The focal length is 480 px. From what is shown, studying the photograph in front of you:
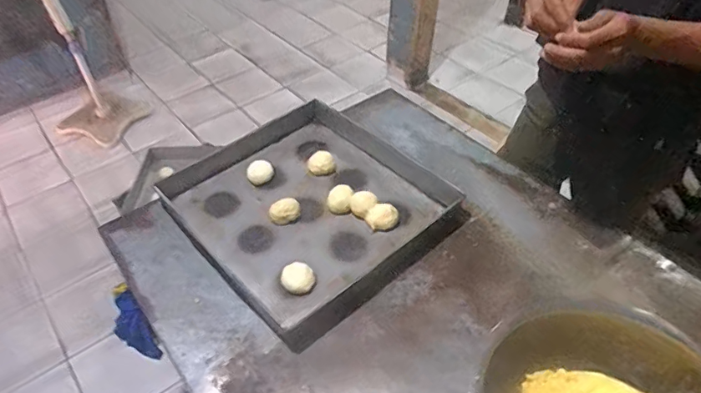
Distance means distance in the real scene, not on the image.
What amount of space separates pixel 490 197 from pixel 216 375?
0.65 m

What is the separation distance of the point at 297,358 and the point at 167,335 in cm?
22.8

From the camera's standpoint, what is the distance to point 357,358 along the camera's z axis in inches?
30.76

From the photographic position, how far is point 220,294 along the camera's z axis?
2.773ft

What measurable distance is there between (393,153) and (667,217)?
3.942 feet

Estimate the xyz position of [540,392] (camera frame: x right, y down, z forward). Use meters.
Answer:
(0.254, 0.265, 0.662)

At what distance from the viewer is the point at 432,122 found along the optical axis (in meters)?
1.20

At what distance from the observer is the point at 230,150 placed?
107.6 centimetres

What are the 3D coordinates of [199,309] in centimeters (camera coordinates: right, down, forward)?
(-26.9, 20.2, 82.7)

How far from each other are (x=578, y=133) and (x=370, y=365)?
0.68m

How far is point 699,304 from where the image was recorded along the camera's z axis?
0.85 meters

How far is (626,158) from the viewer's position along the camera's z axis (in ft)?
3.48

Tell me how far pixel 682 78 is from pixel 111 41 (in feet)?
8.02

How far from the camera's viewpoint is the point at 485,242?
3.125 ft

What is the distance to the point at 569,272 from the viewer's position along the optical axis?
0.92 m

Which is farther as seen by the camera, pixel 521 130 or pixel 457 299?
pixel 521 130

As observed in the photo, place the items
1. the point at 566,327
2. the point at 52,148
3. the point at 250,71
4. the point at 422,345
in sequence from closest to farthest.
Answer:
1. the point at 566,327
2. the point at 422,345
3. the point at 52,148
4. the point at 250,71

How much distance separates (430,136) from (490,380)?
0.63 metres

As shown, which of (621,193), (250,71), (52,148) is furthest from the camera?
(250,71)

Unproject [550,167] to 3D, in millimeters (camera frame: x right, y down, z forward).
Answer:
(448, -65, 1136)

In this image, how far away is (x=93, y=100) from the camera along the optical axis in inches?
91.82

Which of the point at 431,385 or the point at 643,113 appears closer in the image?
the point at 431,385
